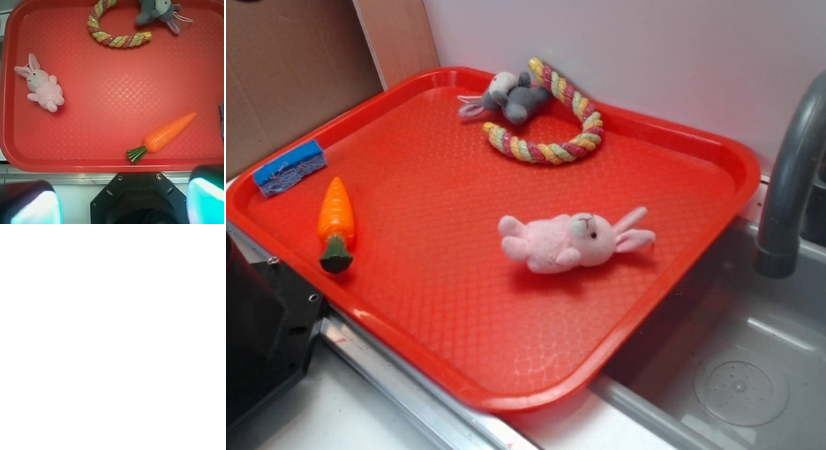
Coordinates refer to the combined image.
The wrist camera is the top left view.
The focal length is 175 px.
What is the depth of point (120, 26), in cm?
28.4
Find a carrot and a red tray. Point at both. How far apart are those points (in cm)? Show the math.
Carrot: at (162, 138), depth ≈ 26.3 cm
Red tray: at (118, 94), depth ≈ 28.0 cm
Gap across the image ≈ 9.6 cm
Depth gap = 28.0 - 26.3 = 1.7 cm
Total distance = √(gap across the image² + depth gap²) = √(9.6² + 1.7²) = 9.7 cm
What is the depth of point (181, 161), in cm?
27.0
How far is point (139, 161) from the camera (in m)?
0.270
